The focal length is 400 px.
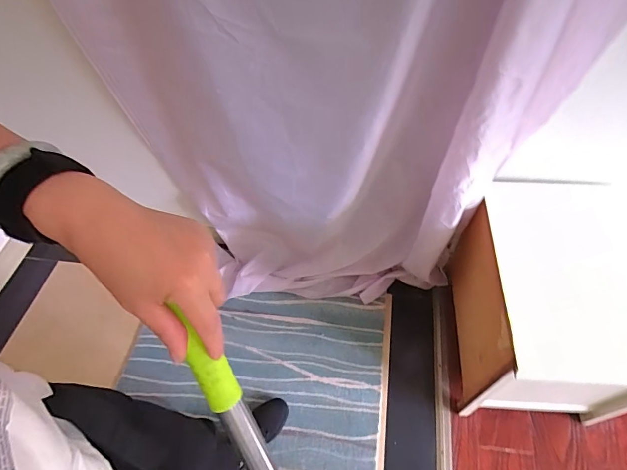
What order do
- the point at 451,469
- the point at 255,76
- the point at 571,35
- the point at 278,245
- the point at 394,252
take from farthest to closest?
the point at 278,245, the point at 394,252, the point at 451,469, the point at 255,76, the point at 571,35

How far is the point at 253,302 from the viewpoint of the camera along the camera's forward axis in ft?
4.363

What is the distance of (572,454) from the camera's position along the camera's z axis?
1.010 m

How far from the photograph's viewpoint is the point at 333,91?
79.7 cm

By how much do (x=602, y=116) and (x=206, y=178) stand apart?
3.556ft

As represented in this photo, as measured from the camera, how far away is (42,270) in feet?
4.885

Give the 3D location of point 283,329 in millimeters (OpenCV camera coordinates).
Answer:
(-89, 298, 1274)

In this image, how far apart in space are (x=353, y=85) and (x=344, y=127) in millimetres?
104

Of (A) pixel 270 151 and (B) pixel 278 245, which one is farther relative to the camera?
(B) pixel 278 245

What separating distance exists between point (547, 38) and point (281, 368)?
1042mm

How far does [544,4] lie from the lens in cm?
55.4

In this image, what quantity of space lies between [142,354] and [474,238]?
105.5 cm

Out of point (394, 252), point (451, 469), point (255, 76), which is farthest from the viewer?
point (394, 252)

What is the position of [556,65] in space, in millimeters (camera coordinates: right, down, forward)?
(450, -312, 683)

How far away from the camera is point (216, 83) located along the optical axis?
2.784 feet

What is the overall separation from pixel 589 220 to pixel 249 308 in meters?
1.016

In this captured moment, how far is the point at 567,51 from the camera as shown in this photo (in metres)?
0.659

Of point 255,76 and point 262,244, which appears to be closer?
point 255,76

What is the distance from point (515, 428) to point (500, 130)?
0.825m

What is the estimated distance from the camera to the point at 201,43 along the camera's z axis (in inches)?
30.48

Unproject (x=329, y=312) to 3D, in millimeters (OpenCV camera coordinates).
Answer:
(55, 249, 1290)

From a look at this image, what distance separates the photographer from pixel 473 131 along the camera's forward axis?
0.722m
